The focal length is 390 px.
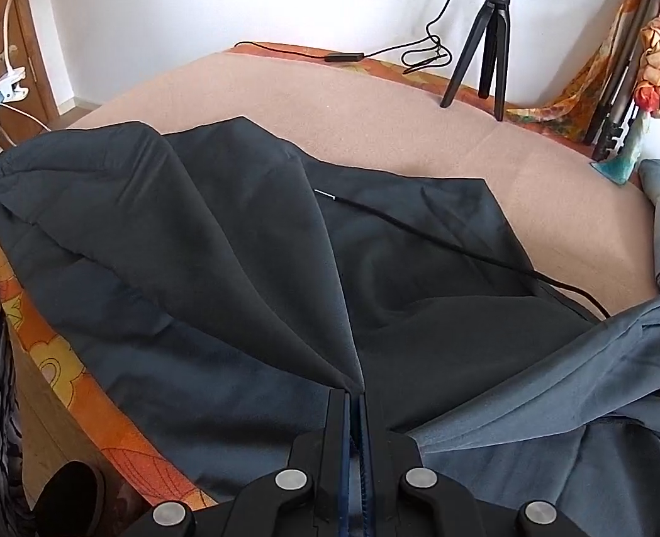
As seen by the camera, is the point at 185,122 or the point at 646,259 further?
the point at 185,122

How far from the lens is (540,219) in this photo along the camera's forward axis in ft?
1.079

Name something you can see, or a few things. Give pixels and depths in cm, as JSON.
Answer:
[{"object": "pink-covered bed", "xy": [564, 157], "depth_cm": 41.2}, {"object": "tripod", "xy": [489, 33], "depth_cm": 40.9}]

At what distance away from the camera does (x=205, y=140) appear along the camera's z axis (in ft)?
1.094

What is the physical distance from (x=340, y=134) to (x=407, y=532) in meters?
0.400

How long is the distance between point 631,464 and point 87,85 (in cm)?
184.6

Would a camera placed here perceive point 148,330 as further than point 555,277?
No

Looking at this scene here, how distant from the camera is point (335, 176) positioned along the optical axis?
0.335 metres

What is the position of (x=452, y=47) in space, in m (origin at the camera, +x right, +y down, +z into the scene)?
(0.186, -0.351, 0.517)

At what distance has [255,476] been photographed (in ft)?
0.576

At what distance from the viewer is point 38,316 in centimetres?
25.0

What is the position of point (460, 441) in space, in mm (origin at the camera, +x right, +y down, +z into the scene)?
(63, 82, 166)

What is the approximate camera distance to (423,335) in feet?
0.712

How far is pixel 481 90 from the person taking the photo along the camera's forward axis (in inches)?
19.83

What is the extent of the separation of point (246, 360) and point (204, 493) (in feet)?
0.271

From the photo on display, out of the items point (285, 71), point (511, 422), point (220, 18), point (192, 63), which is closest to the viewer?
point (511, 422)

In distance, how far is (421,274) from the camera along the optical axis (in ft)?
0.870

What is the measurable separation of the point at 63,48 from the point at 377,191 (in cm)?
171.1
